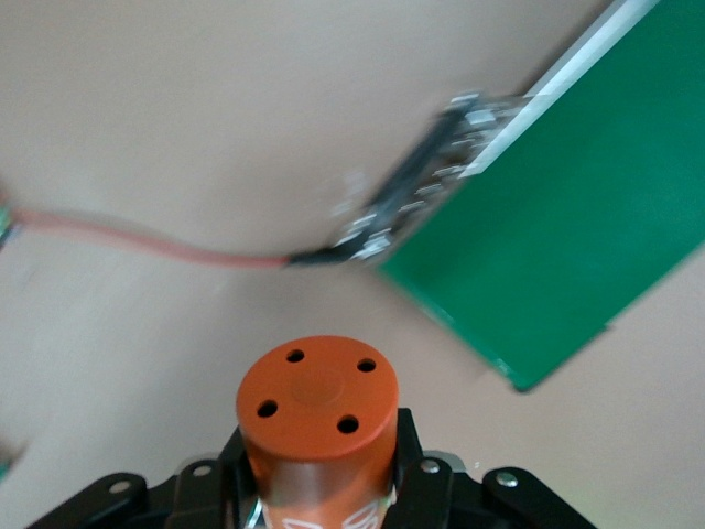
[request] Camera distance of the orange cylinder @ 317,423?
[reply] 10.9 centimeters from the camera.
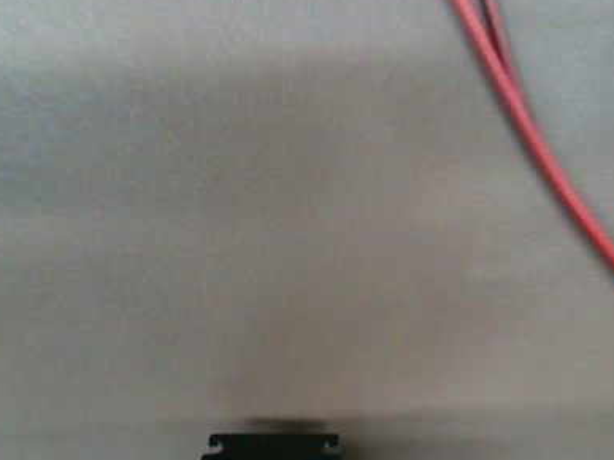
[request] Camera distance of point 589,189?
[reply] 13.2 centimeters from the camera.
